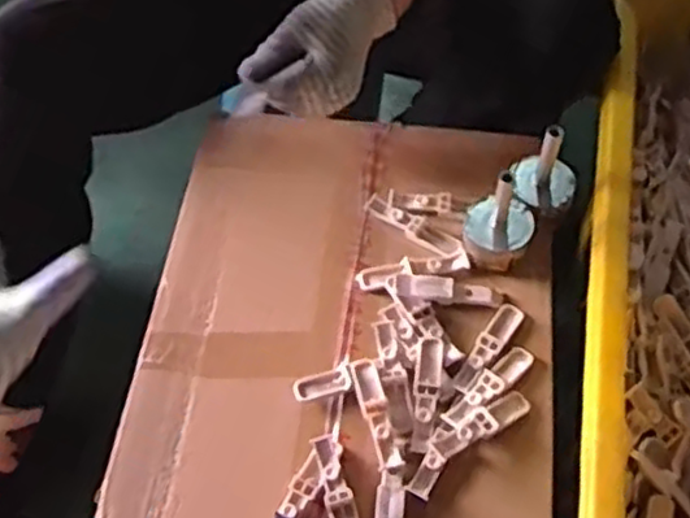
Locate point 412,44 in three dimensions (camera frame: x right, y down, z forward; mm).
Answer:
(121, -381, 1576)

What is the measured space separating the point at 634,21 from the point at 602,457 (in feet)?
1.678

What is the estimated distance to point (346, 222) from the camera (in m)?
0.886

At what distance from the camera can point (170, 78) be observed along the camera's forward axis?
42.44 inches

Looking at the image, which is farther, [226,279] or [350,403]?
[226,279]

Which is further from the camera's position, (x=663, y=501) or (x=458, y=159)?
(x=458, y=159)

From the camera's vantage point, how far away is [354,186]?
909mm

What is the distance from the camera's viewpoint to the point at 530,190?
0.868 metres

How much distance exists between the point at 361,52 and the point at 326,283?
22.9 cm

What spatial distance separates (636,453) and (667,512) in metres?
0.059

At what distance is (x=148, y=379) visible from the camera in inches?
30.93

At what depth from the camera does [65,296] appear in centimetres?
57.3

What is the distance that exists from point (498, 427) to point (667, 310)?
23.3cm

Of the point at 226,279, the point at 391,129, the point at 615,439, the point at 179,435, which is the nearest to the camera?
the point at 615,439

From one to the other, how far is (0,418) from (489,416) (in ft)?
1.990

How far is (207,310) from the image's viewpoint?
0.828 m

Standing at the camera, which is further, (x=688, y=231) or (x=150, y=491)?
(x=688, y=231)

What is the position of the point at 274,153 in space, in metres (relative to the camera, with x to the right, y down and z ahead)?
(-0.074, -0.111, 0.932)

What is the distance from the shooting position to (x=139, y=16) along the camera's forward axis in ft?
3.343

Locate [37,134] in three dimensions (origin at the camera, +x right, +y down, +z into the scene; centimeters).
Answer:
(-33.8, -13.6, 97.4)

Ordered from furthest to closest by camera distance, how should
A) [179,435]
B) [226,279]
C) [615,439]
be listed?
[226,279] > [179,435] > [615,439]

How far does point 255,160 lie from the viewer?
3.045 feet

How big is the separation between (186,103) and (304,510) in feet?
2.001
